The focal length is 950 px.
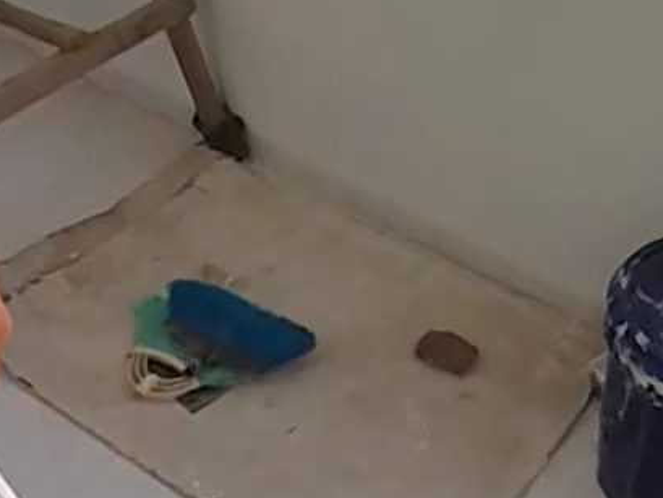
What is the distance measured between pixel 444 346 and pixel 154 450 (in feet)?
1.705

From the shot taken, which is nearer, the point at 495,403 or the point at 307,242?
the point at 495,403

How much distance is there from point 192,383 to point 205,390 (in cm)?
2.5

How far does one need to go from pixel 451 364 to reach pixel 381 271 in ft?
0.963

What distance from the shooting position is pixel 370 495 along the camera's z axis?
4.971ft

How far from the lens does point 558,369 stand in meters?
1.654

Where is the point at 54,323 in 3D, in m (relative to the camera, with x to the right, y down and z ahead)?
(-0.491, 0.133, 1.743)

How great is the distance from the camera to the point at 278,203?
2.035m

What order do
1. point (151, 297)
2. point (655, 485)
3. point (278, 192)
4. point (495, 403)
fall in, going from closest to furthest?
point (655, 485)
point (495, 403)
point (151, 297)
point (278, 192)

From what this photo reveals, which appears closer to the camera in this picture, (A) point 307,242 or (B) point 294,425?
(B) point 294,425

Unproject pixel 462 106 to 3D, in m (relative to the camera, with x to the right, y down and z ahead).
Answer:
(0.295, -0.321, 2.124)

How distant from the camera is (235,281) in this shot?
1839 mm

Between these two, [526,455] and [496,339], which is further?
[496,339]

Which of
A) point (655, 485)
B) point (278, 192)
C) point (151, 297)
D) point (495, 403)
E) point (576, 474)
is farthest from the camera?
point (278, 192)

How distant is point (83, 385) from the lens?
5.482ft

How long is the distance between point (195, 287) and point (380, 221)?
0.455 metres

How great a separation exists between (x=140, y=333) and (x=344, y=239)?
0.468 meters

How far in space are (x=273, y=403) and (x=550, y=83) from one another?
93.6cm

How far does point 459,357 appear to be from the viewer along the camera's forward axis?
1.657 meters

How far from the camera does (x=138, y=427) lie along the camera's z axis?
64.01 inches

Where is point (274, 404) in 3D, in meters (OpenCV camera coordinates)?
(-0.095, 0.263, 1.629)

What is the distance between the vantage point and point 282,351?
168.6 centimetres

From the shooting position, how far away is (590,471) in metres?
1.450
